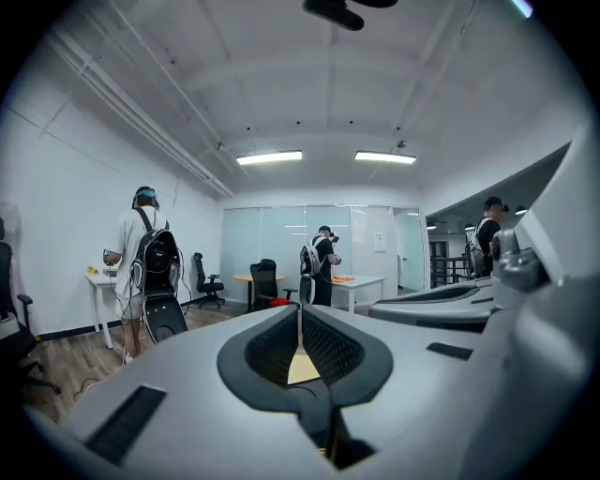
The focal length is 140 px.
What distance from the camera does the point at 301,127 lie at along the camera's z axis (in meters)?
2.677

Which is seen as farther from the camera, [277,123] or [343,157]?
[343,157]

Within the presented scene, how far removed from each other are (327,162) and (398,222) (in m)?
2.696

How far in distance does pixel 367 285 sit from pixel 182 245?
3665 millimetres

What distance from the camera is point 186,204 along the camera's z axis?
8.685 feet

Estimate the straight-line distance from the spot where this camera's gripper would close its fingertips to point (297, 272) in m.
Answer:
3.321

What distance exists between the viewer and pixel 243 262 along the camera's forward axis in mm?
3479

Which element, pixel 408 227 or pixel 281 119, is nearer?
pixel 281 119

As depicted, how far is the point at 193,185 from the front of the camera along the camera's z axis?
2821mm

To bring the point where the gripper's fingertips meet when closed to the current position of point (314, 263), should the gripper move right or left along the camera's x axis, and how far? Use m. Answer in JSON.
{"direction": "right", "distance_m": 0.195}

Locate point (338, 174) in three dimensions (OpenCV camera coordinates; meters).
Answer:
(1.111, -1.785, 3.684)

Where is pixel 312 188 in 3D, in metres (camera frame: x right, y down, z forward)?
(0.365, -1.338, 3.671)

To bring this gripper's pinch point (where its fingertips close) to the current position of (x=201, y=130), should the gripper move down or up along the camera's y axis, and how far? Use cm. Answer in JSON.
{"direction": "up", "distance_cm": 221.3}

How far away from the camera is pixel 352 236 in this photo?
340.6 centimetres

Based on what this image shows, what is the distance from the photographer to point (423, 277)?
3.226 metres

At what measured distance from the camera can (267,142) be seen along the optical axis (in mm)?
2979

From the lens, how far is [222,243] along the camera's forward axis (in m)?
3.612

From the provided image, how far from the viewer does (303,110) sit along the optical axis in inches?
89.26

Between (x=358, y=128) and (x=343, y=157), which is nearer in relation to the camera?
(x=358, y=128)

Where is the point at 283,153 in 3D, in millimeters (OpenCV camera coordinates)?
(-281, -1559, 2349)

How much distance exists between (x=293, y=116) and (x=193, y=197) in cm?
289.4

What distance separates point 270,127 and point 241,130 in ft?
2.257

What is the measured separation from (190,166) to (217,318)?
116.70 inches

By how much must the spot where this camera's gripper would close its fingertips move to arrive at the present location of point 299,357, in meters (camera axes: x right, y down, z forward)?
(-0.006, 0.426, 0.362)

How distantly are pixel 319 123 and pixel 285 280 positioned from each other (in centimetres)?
370.1
